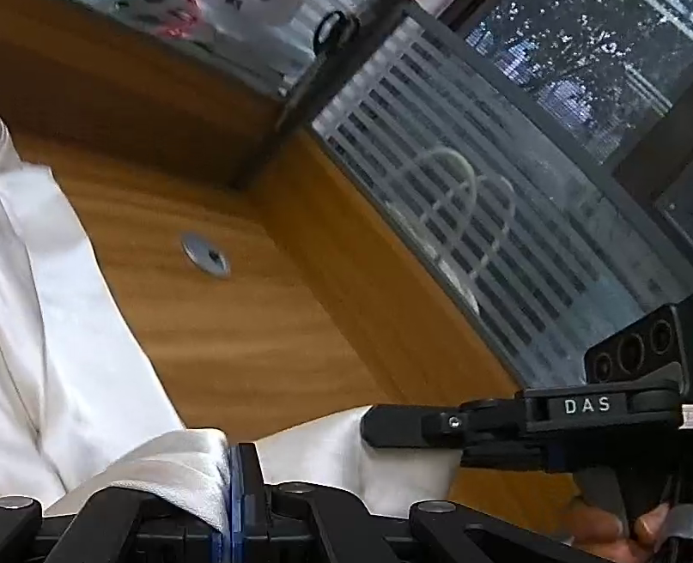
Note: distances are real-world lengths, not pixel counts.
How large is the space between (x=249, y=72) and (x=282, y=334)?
0.292m

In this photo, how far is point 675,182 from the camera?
1.444 meters

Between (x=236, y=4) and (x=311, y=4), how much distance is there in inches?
3.71

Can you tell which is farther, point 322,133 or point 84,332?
point 322,133

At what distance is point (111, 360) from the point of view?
14.16 inches

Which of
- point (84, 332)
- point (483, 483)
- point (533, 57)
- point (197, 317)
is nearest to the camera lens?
point (84, 332)

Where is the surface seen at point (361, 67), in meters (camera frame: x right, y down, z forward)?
(0.024, -0.248, 0.722)

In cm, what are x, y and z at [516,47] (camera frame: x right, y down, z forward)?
(47.7, -62.1, 161.5)

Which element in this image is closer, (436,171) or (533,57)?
(436,171)

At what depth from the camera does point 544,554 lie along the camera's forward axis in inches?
3.21

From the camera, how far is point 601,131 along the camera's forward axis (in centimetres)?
152.9

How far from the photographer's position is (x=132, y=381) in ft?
1.190

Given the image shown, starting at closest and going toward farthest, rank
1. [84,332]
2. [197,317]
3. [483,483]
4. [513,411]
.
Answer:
[513,411]
[84,332]
[197,317]
[483,483]

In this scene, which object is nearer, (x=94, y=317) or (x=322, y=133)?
(x=94, y=317)

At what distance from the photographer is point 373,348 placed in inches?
27.85

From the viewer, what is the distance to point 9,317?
12.23 inches

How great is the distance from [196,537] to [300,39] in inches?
26.19

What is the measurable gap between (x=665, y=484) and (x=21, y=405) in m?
0.326

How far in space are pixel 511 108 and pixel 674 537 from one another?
507 mm

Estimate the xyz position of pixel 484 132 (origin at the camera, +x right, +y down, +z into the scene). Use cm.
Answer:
(15.3, -15.9, 67.5)

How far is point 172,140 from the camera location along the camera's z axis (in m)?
0.667

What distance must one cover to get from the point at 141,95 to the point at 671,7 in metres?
1.458

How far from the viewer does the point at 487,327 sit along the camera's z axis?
670mm
